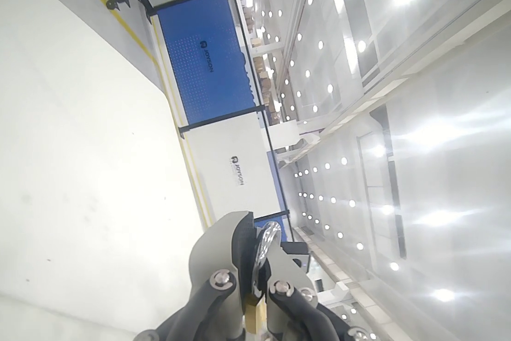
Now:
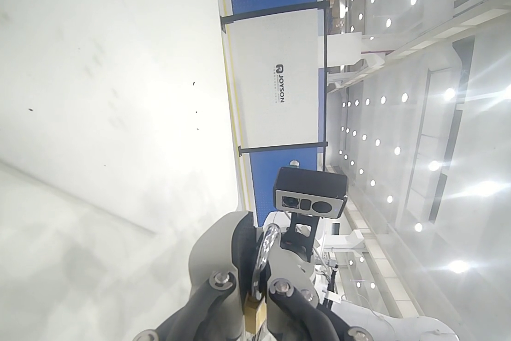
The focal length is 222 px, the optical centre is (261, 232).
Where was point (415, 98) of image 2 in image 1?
[353, 160]
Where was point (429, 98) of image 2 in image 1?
[364, 157]
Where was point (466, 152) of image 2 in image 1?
[410, 194]
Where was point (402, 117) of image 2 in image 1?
[347, 177]
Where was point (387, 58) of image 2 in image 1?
[321, 135]
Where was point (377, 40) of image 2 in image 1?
[309, 123]
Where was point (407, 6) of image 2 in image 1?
[326, 94]
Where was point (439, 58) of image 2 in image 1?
[363, 126]
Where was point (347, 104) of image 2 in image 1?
[298, 174]
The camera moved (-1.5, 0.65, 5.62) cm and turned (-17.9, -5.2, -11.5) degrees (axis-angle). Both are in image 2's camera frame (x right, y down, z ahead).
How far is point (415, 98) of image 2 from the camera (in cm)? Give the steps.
Match in image 1: (353, 160)
Lens distortion: too large to triangulate
Depth by eye: about 464.5 cm
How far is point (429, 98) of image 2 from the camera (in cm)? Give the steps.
Match in image 1: (364, 157)
Lens distortion: too large to triangulate
Depth by eye: about 429.1 cm
